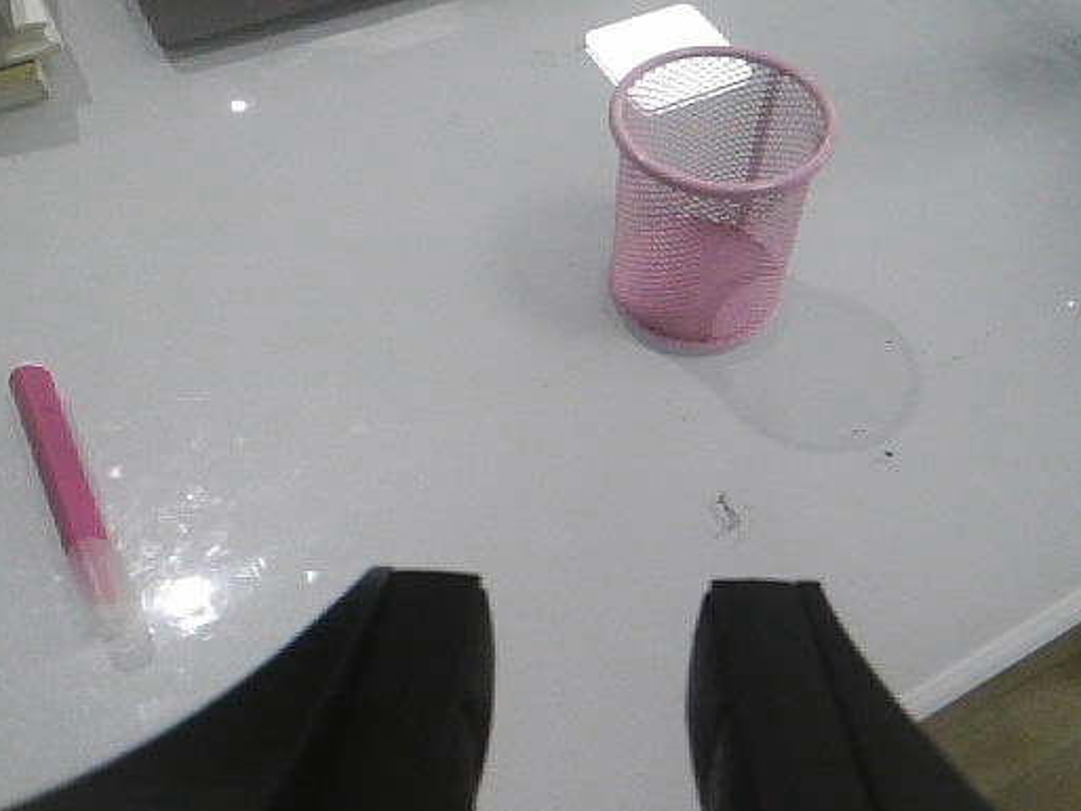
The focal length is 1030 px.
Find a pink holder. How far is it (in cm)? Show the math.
Location: (721, 129)
Edges: (722, 49), (722, 348)
Size in the image = 348 - 49 = 299 px
True size ≈ 12.6 cm
Depth = focal length · true size / size in the image = 1030 · 12.6 / 299 = 43.4 cm
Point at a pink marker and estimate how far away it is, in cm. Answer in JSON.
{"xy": [89, 550], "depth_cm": 38.6}
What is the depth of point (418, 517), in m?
0.409
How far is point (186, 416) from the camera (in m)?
0.434
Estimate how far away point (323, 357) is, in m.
0.455
